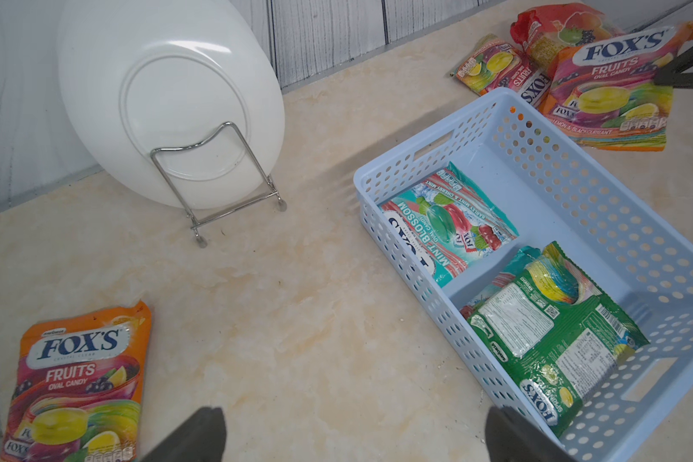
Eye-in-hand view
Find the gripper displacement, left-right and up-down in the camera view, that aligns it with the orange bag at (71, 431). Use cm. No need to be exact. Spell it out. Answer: twenty-seven centimetres left, then eighteen centimetres down
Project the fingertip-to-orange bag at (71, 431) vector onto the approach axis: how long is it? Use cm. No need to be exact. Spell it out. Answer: eleven centimetres
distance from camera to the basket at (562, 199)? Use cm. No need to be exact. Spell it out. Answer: thirty-eight centimetres
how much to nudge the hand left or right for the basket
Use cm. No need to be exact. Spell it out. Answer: twenty-eight centimetres right
